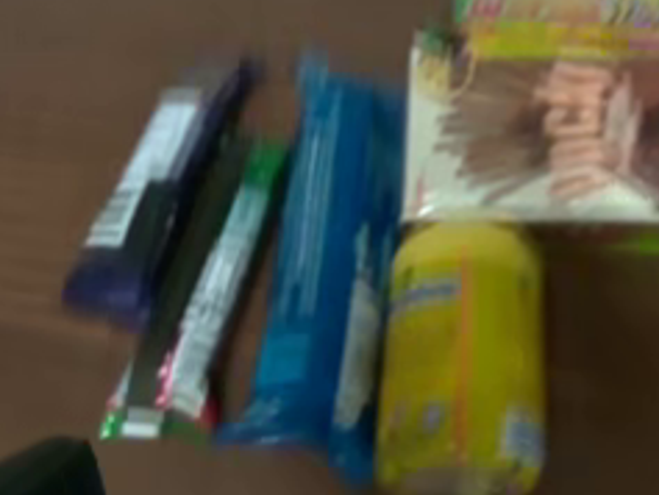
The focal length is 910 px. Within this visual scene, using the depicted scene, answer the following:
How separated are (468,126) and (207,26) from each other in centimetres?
17.1

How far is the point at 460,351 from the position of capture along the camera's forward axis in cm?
30.3

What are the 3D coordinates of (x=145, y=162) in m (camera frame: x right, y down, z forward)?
(-0.072, -0.035, 0.386)

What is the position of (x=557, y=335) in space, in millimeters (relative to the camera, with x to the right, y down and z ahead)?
(94, 36, 367)

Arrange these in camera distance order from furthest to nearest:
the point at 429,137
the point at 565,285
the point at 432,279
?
the point at 565,285 > the point at 429,137 > the point at 432,279

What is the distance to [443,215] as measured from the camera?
33.5 centimetres

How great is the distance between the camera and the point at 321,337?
32.2 centimetres

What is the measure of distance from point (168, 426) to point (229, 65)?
6.37 inches

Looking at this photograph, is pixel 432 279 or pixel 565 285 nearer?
pixel 432 279

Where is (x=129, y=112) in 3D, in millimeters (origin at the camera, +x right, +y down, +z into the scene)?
(-87, -62, 429)

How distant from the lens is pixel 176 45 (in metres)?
0.45

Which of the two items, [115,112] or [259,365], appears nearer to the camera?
[259,365]

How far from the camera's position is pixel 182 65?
1.454ft

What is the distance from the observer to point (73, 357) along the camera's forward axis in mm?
368

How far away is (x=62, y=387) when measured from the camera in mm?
362

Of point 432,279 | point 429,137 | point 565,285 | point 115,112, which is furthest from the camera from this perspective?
point 115,112

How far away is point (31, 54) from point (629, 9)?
0.932 ft

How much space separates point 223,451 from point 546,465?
0.12 m

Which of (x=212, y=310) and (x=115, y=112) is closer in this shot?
(x=212, y=310)

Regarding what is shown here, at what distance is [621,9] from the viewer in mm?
422

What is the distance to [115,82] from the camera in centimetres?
43.8

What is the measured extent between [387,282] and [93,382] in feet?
0.38

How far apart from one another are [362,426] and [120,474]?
0.09 m
